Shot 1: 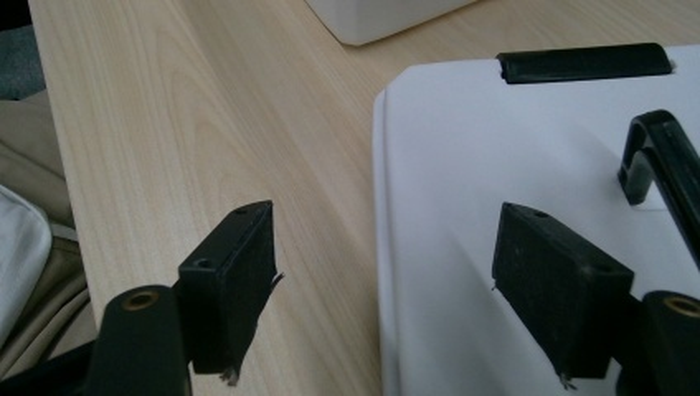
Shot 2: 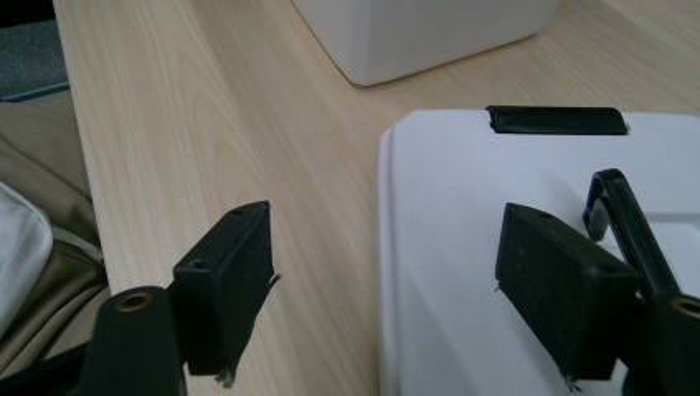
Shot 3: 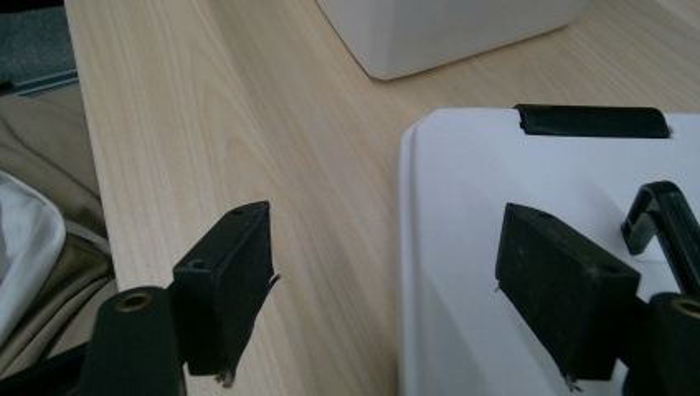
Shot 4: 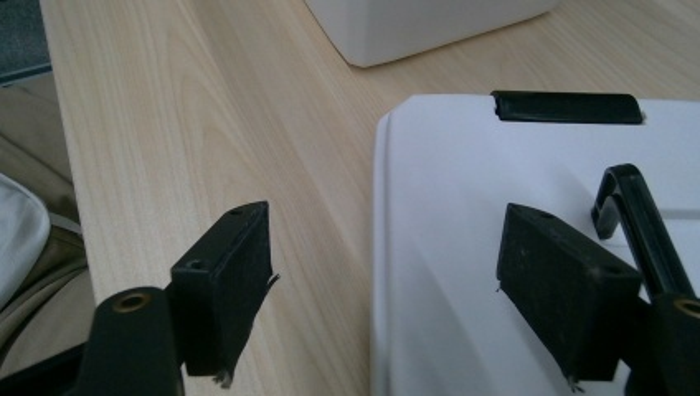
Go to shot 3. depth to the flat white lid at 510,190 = 15.2 centimeters.
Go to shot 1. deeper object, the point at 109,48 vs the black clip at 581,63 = The point at 109,48.
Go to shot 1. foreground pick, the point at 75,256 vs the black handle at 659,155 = The black handle at 659,155.
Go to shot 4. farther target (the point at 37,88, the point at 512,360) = The point at 37,88.
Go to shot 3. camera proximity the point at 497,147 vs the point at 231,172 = The point at 497,147.
